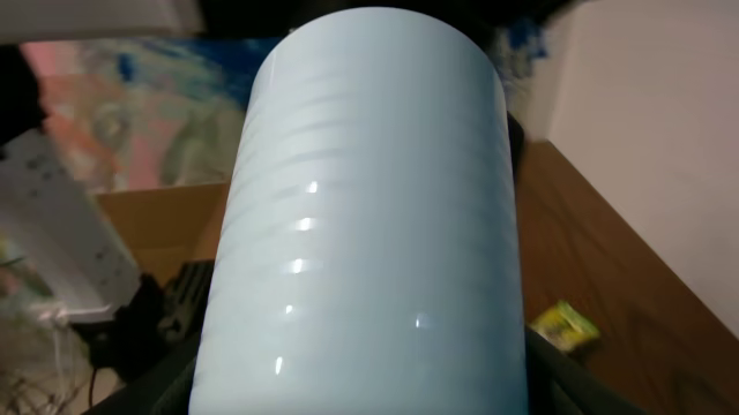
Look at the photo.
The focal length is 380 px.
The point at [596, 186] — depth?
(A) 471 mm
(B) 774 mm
B
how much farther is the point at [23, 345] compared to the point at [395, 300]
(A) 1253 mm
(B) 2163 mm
A
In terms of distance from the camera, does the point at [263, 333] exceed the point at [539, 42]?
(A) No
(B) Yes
A
